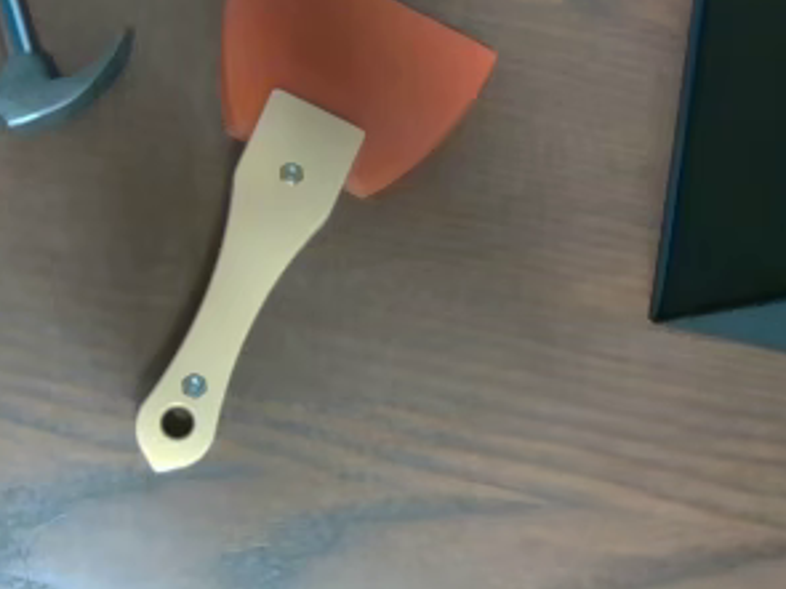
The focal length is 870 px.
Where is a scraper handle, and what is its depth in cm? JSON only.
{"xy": [302, 147], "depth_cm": 28.1}
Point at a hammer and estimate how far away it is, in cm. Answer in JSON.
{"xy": [30, 97], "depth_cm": 27.3}
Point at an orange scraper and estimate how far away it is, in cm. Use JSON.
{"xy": [355, 75], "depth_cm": 29.3}
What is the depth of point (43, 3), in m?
0.288
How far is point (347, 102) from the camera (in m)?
0.292
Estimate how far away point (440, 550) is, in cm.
29.6
